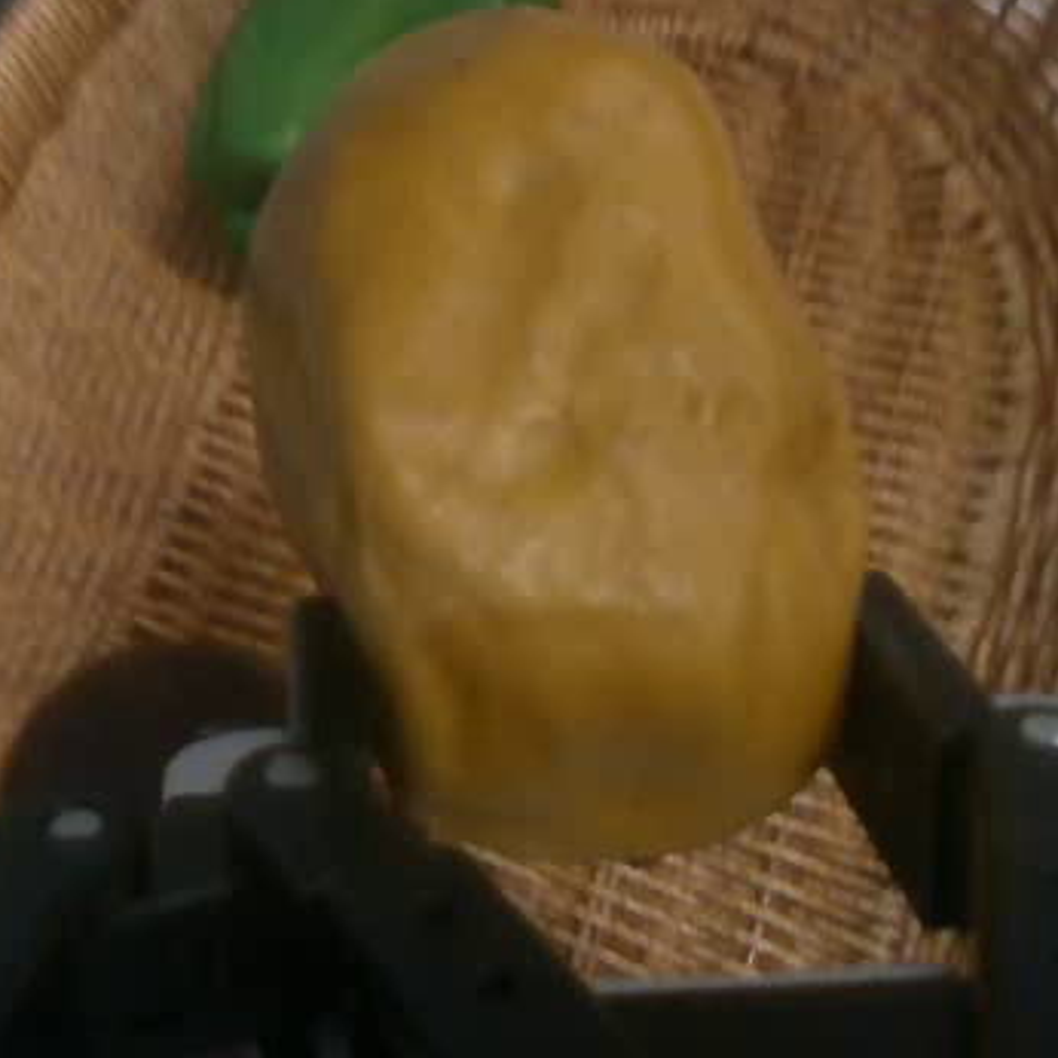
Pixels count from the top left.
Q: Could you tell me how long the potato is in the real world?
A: Approximately 81mm.
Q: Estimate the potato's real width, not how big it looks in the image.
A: About 51mm.
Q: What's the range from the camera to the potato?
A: The depth is 158mm.
